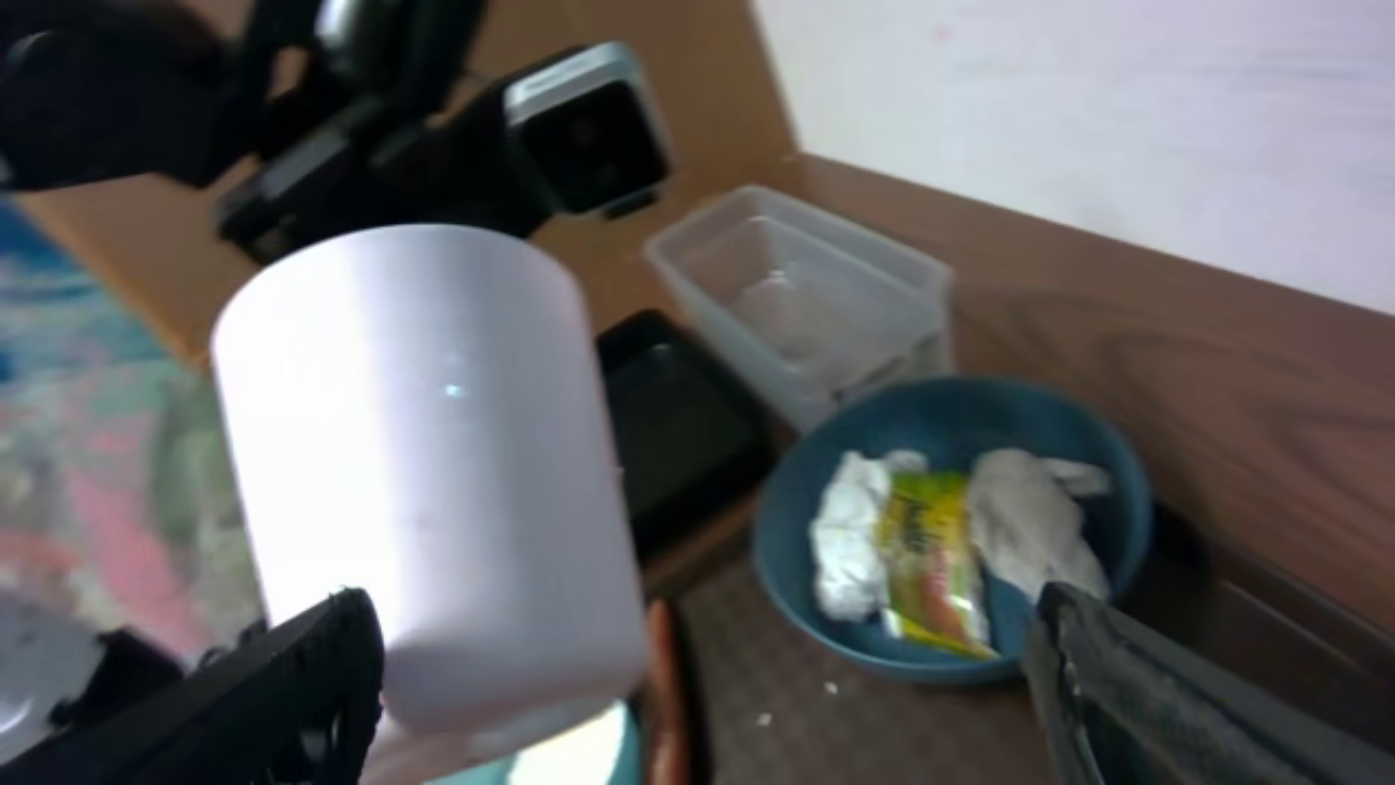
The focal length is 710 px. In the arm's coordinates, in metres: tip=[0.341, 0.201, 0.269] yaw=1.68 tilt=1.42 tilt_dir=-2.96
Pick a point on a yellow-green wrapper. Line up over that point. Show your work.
Yellow-green wrapper: pixel (927, 559)
Going straight down, the gripper lands: below the picture
Gap right in the picture ≈ 0.030 m
Gap up in the picture ≈ 0.213 m
Picture right, in the arm's axes = (cos(yaw), sin(yaw)) = (cos(1.68), sin(1.68)) = (-0.109, 0.994)
Picture up, in the arm's axes = (-sin(yaw), cos(yaw)) = (-0.994, -0.109)
Move = gap right * picture right + gap up * picture up = 0.030 * (-0.109, 0.994) + 0.213 * (-0.994, -0.109) = (-0.215, 0.007) m
New position = tip + move = (0.341, 0.201) + (-0.215, 0.007) = (0.126, 0.208) m
Length of the move = sqrt((-0.215)^2 + 0.007^2) = 0.215 m
Already lined up (within 0.02 m)? 0.215 >= 0.02, so no
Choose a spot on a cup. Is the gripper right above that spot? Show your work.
Cup: pixel (426, 469)
Going straight down, the gripper lands: below the picture
Gap right in the picture ≈ -0.040 m
Gap up in the picture ≈ 0.033 m
Picture right, in the arm's axes = (cos(yaw), sin(yaw)) = (cos(1.68), sin(1.68)) = (-0.109, 0.994)
Picture up, in the arm's axes = (-sin(yaw), cos(yaw)) = (-0.994, -0.109)
Move = gap right * picture right + gap up * picture up = -0.040 * (-0.109, 0.994) + 0.033 * (-0.994, -0.109) = (-0.028, -0.043) m
New position = tip + move = (0.341, 0.201) + (-0.028, -0.043) = (0.313, 0.158) m
Length of the move = sqrt((-0.028)^2 + (-0.043)^2) = 0.051 m
Lined up (within 0.02 m)? 0.051 >= 0.02, so no
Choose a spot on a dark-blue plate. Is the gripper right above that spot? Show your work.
Dark-blue plate: pixel (1121, 537)
Going straight down, the gripper lands: below the picture
Gap right in the picture ≈ 0.119 m
Gap up in the picture ≈ 0.181 m
Picture right, in the arm's axes = (cos(yaw), sin(yaw)) = (cos(1.68), sin(1.68)) = (-0.109, 0.994)
Picture up, in the arm's axes = (-sin(yaw), cos(yaw)) = (-0.994, -0.109)
Move = gap right * picture right + gap up * picture up = 0.119 * (-0.109, 0.994) + 0.181 * (-0.994, -0.109) = (-0.193, 0.099) m
New position = tip + move = (0.341, 0.201) + (-0.193, 0.099) = (0.148, 0.300) m
Length of the move = sqrt((-0.193)^2 + 0.099^2) = 0.217 m
Lined up (within 0.02 m)? 0.217 >= 0.02, so no
